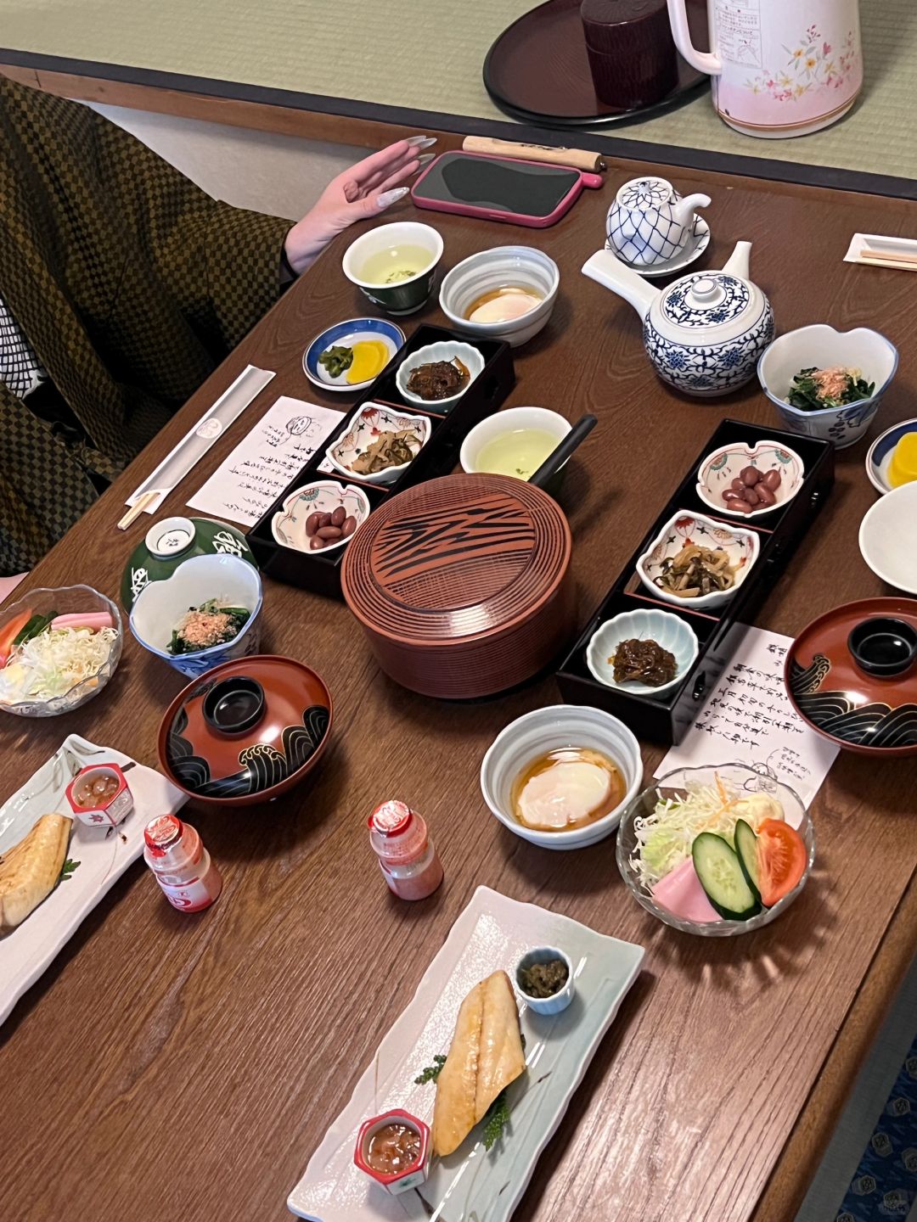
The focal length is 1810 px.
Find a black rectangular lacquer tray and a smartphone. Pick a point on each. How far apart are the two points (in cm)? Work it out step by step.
Black rectangular lacquer tray: at (708, 619), depth ≈ 120.4 cm
Smartphone: at (502, 188), depth ≈ 162.7 cm
Difference across the image ≈ 40.5 cm
Depth difference = 162.7 - 120.4 = 42.3 cm
Straight-line distance = sqrt(difference across the image^2 + depth difference^2) = sqrt(40.5^2 + 42.3^2) = 58.6 cm
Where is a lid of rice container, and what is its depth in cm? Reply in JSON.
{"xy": [456, 560], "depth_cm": 124.1}
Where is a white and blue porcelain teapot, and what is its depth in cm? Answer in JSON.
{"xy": [697, 321], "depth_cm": 135.7}
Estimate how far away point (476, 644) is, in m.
1.20
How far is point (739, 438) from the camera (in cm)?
131.5
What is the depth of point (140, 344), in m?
1.80
